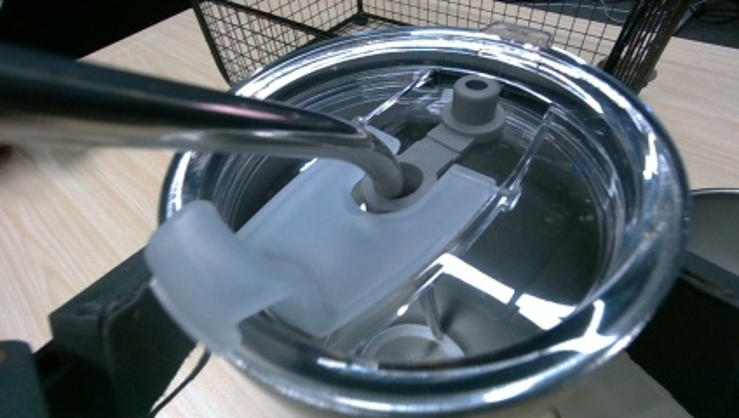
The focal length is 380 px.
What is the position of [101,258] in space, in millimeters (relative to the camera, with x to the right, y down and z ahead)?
(-189, 36, 266)

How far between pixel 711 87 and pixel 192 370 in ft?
1.478

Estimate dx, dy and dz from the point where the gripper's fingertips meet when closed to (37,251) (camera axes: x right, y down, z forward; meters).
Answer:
(-0.252, 0.025, 0.163)

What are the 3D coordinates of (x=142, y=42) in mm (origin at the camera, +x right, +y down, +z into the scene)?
(-298, -218, 494)

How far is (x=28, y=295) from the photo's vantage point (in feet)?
0.827

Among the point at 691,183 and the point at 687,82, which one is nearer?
the point at 691,183

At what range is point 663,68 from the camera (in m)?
0.346

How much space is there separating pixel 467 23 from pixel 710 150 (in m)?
0.271

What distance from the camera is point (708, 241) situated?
0.478ft

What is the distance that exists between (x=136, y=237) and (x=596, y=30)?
18.83 inches

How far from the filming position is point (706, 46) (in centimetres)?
36.3

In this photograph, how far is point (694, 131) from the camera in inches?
11.45

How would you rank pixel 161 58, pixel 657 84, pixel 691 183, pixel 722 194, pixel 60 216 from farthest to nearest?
pixel 161 58 > pixel 657 84 > pixel 60 216 > pixel 691 183 > pixel 722 194

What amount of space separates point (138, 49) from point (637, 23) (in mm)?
537

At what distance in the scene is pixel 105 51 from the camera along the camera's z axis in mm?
488

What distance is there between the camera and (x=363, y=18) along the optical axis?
0.467 meters

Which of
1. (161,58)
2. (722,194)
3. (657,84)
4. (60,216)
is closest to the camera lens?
(722,194)

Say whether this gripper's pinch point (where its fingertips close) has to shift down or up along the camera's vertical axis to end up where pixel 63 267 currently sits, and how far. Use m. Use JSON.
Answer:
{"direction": "down", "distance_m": 0.035}

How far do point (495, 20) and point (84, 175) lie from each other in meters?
0.451

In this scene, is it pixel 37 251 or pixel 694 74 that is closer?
pixel 37 251

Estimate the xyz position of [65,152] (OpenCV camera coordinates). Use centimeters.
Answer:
(-28.3, -5.2, 35.0)

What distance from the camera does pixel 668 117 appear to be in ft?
0.997

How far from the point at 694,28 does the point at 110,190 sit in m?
1.982

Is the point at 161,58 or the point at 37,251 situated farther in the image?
the point at 161,58

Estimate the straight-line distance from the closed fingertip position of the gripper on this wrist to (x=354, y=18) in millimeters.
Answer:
432

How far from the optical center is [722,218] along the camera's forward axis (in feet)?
0.454

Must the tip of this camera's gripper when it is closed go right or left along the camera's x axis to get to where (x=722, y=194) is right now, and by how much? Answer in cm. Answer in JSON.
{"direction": "right", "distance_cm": 11.5}
